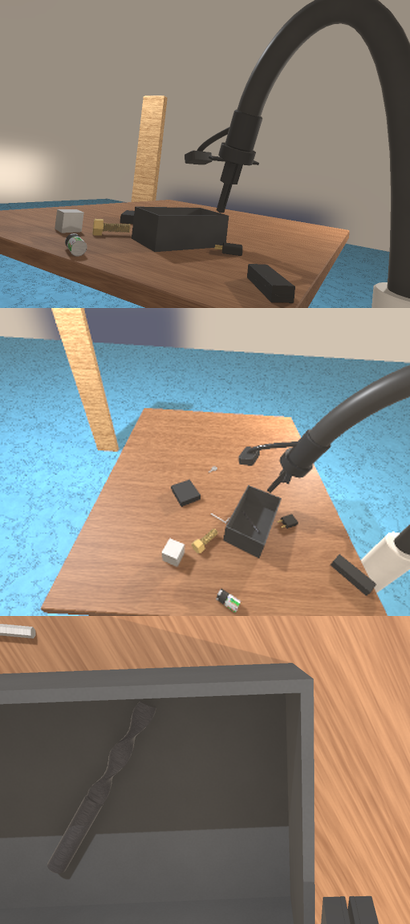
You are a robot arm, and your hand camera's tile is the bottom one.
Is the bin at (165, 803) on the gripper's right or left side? Left
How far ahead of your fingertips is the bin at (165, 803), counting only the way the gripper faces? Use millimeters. 65 millimeters
